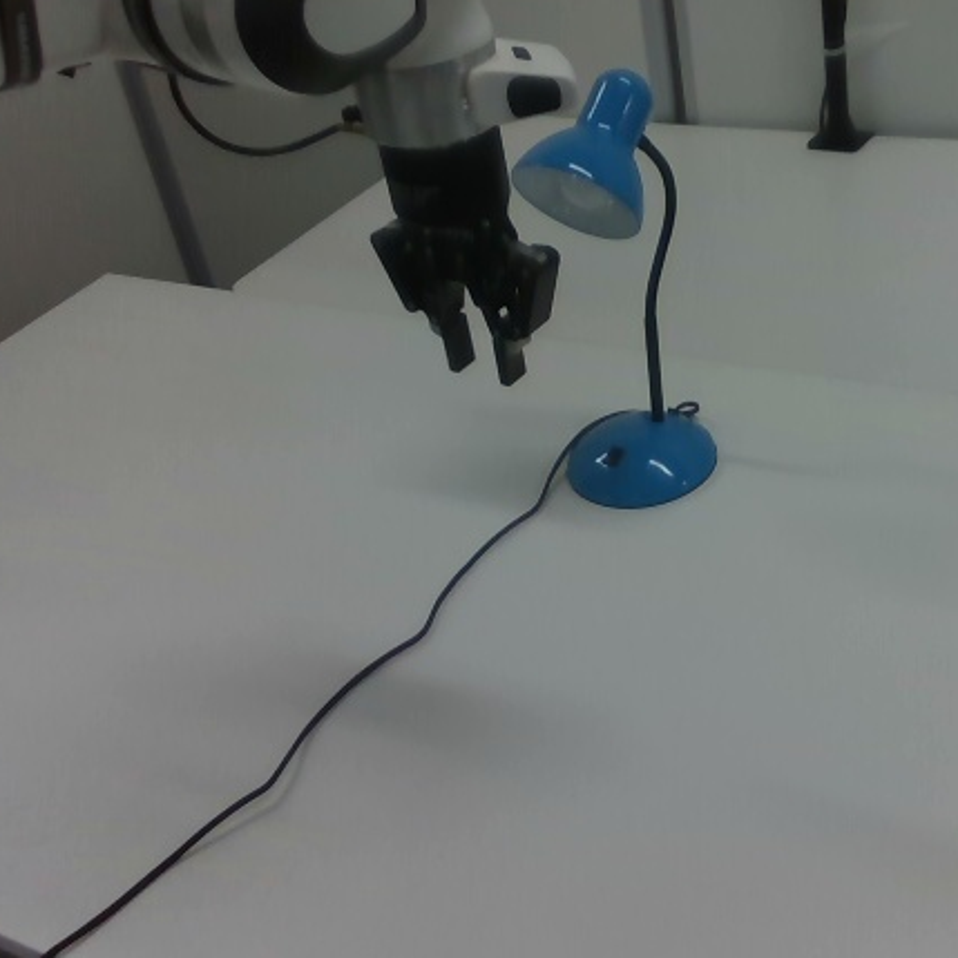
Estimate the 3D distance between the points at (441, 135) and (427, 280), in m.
0.124
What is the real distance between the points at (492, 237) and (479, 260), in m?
0.022
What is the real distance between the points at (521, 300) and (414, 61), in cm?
16.4
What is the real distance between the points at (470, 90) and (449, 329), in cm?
18.7
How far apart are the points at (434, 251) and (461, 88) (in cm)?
12.2
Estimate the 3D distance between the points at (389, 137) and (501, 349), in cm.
16.3
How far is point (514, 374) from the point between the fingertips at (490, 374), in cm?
3.1
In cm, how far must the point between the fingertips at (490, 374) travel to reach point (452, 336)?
3.7
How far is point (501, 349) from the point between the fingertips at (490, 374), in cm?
4.1
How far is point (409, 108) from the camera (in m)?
0.777
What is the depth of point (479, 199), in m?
0.823
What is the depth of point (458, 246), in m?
0.858
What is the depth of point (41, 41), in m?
0.694
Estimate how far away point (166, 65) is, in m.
0.748
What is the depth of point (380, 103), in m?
0.781
